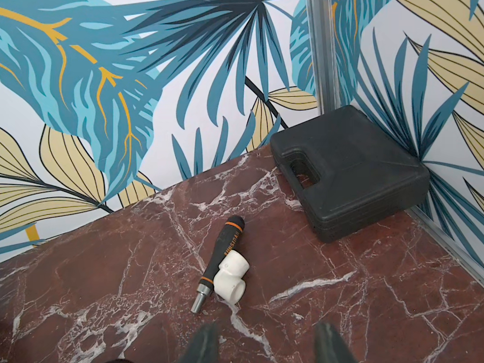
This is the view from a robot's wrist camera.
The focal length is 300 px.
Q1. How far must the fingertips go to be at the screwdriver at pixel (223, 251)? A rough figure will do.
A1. 15 inches

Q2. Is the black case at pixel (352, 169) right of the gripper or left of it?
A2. right

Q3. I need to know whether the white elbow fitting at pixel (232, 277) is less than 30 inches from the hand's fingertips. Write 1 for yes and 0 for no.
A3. 1

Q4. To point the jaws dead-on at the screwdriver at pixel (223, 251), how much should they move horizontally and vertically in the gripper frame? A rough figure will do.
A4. left: 3 inches and down: 9 inches

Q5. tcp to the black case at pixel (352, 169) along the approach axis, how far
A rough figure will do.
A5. 14 inches

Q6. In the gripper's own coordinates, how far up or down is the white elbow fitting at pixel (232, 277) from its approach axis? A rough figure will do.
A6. down: 9 inches

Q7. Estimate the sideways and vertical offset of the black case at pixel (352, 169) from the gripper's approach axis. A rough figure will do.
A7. right: 6 inches and down: 5 inches

